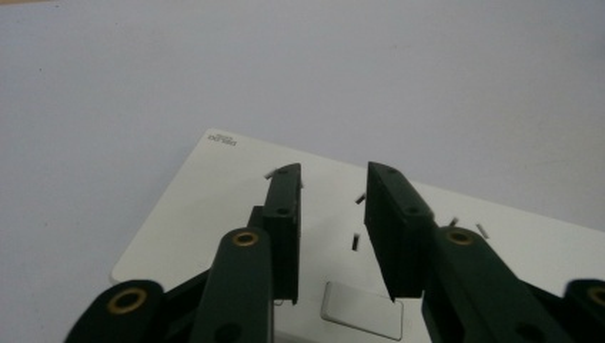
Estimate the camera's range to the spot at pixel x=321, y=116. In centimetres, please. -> Around 21.5 cm
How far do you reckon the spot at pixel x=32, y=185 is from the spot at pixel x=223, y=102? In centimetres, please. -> Around 11.5 cm
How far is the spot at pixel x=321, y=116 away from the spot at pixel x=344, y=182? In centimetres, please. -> Around 7.9 cm
